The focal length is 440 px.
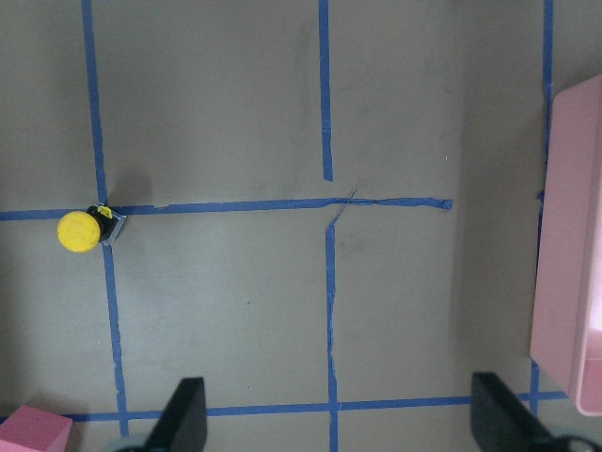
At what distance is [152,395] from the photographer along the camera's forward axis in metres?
0.499

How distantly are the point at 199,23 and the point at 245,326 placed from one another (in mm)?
325

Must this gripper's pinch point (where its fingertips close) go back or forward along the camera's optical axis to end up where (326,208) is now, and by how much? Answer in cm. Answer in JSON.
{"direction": "forward", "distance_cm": 31.3}

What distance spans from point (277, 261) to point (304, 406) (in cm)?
17.3

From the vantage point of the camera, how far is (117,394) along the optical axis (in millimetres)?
498

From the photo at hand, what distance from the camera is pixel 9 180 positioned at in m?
0.463

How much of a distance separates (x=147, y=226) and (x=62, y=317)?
0.142m

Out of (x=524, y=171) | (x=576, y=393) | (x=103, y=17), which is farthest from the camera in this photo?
(x=524, y=171)

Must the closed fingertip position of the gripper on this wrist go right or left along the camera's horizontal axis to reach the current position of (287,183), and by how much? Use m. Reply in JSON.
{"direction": "left", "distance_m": 0.028}

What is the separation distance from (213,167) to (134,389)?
0.882 feet

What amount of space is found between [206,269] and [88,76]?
0.770 feet

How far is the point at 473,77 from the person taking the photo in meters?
0.458

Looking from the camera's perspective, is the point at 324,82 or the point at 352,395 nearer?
the point at 324,82

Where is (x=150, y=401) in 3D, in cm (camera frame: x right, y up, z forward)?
(-17.4, -19.9, 49.9)

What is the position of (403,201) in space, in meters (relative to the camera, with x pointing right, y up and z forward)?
(0.110, 0.029, 0.474)

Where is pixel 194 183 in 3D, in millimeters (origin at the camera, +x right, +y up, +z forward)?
(-116, 48, 467)

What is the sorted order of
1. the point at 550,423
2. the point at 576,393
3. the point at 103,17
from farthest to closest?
the point at 550,423 → the point at 103,17 → the point at 576,393

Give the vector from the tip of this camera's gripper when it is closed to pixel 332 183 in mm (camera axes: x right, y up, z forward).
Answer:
(20, 106, 310)

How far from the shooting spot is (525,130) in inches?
18.39

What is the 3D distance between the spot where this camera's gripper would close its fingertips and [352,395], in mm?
371

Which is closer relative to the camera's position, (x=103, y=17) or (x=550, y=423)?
(x=103, y=17)

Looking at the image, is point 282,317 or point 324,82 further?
point 282,317

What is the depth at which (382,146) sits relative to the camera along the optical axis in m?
0.466

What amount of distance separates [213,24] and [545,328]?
47.1 cm

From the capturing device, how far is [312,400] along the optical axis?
50.2 centimetres

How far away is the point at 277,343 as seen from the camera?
49.3 centimetres

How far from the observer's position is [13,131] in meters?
0.456
